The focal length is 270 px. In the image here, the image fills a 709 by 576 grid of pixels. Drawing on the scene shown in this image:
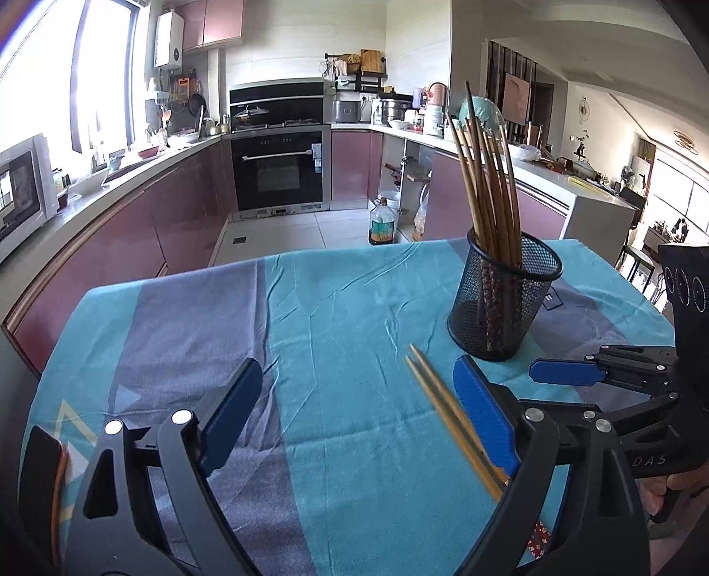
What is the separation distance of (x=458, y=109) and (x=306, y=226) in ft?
4.69

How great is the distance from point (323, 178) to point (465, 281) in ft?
7.19

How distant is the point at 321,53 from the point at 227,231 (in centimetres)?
192.1

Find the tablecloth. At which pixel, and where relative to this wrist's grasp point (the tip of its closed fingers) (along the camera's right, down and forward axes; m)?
(336, 310), offset (-0.020, -0.011, 0.138)

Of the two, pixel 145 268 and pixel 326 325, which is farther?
pixel 145 268

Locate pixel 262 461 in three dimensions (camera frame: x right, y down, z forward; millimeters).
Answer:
(-61, 114, 144)

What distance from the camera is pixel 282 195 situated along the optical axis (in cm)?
217.1

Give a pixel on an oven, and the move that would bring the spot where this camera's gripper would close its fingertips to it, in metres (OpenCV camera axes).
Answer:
(279, 173), offset (-0.638, -0.962, 1.917)

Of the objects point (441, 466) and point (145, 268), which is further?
point (145, 268)

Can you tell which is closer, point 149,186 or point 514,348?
point 514,348

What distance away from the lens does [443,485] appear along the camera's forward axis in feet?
0.44

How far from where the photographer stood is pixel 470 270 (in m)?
0.21

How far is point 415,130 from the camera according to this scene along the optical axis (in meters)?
1.59

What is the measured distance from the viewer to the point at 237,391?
0.280ft

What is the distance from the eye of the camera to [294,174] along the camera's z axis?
2095 mm

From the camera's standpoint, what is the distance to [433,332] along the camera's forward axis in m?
0.25

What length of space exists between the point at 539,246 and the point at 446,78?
177.0 cm

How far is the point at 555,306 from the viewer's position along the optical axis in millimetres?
279

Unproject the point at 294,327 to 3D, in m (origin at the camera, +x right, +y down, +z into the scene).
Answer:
(-0.057, 0.038, 0.246)

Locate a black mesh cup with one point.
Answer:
(501,301)
